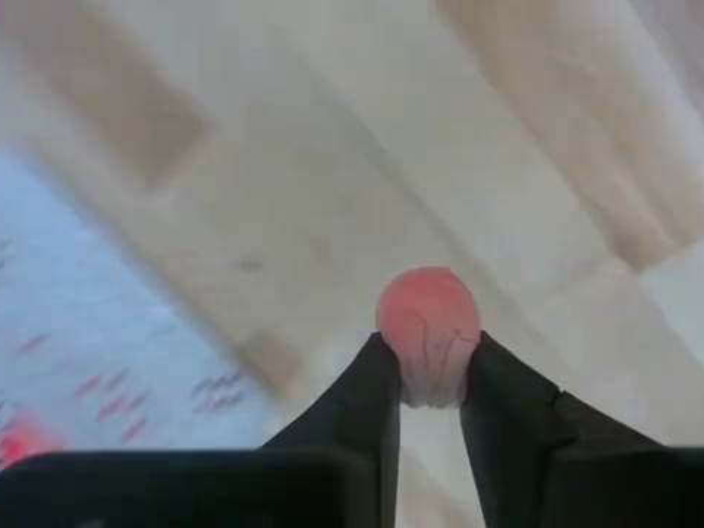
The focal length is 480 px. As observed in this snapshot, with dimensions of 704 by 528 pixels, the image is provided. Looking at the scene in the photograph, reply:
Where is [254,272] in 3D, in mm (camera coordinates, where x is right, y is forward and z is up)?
(-43, 213, -4)

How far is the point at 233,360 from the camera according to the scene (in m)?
0.239

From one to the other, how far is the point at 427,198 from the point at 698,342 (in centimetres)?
12.3

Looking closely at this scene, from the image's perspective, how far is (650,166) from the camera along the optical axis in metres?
0.155

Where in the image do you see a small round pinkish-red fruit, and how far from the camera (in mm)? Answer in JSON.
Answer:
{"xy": [427, 326], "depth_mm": 97}

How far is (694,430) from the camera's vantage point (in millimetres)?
199

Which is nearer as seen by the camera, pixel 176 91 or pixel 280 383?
pixel 176 91

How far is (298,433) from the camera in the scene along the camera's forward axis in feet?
0.207

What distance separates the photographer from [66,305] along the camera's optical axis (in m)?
0.240

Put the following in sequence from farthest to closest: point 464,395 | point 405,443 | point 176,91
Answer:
point 405,443 → point 176,91 → point 464,395

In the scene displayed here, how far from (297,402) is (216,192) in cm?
11.3

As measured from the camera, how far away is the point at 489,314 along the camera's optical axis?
19.6cm

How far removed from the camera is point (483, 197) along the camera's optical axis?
17.4 centimetres

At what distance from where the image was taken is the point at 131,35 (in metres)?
0.177

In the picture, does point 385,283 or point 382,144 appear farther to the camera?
point 385,283

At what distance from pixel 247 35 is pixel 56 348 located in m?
0.193

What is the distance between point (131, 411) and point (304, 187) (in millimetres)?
170

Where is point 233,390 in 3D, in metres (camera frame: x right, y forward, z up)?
(-0.058, 0.239, -0.063)
